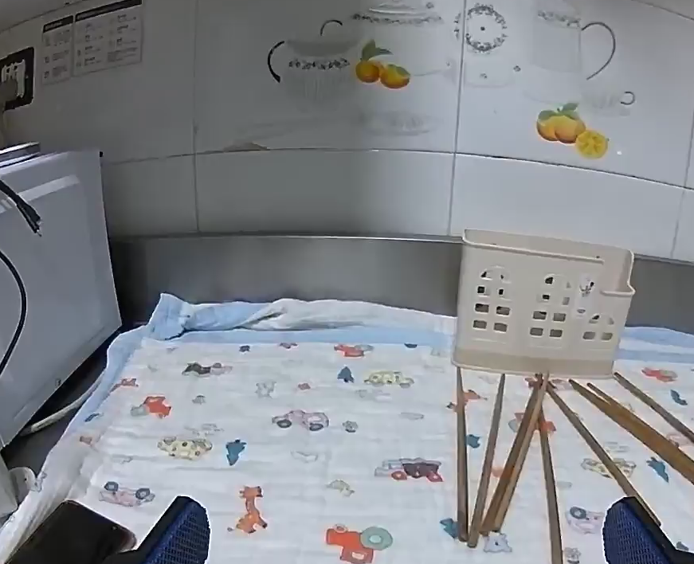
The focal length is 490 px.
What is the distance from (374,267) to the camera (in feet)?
2.030

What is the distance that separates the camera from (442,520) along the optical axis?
0.319 m

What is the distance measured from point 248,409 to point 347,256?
0.242 meters

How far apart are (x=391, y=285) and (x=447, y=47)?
31.2cm

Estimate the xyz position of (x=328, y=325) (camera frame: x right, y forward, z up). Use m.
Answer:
(-0.023, 0.611, -0.053)

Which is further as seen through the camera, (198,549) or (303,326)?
(303,326)

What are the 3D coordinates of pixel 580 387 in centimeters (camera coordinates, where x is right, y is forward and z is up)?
(25.0, 47.7, -10.8)

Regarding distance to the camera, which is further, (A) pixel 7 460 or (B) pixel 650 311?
(B) pixel 650 311

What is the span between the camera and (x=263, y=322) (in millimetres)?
621

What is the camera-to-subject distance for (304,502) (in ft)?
1.113

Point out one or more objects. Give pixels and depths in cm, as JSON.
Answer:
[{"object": "cream plastic utensil holder", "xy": [541, 306], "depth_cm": 48.6}, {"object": "cartoon-print cloth", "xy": [304, 486], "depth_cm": 35.7}]

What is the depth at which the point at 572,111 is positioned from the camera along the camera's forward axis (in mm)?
556

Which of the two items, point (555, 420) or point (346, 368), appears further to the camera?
point (346, 368)

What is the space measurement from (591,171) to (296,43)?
0.408 meters

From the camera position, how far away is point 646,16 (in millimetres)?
495

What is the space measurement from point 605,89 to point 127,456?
0.679 metres

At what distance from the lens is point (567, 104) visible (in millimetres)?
554

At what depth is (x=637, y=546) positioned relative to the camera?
0.248ft
